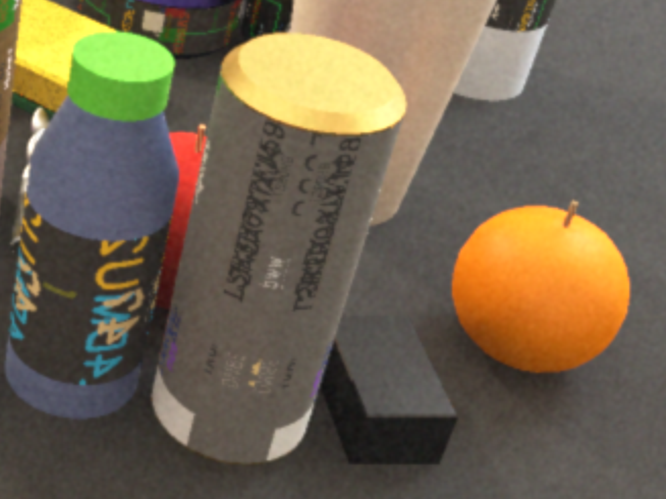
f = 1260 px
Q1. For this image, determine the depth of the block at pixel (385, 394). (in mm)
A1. The depth is 426 mm.

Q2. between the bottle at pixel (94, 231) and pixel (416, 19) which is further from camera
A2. pixel (416, 19)

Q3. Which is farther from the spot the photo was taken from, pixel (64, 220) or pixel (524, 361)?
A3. Pixel (524, 361) is further away.

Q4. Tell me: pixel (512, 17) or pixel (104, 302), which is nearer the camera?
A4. That would be pixel (104, 302).

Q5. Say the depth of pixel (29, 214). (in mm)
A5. 379 mm or so.

